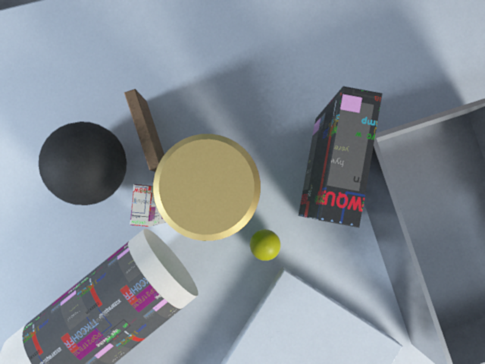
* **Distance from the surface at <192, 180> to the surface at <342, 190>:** 9.3 centimetres
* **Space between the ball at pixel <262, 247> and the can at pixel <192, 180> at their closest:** 1.4 centimetres
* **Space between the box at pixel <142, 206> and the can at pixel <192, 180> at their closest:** 0.8 centimetres
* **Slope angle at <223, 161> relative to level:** 0 degrees
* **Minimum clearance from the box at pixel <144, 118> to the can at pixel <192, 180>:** 1.2 centimetres
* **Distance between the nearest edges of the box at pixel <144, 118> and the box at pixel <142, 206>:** 1.3 centimetres
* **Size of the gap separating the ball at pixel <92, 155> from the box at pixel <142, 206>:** 2.0 centimetres
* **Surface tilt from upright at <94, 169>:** 55 degrees
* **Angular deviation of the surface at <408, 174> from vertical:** 90 degrees
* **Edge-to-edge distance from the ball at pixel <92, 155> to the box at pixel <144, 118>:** 1.6 centimetres
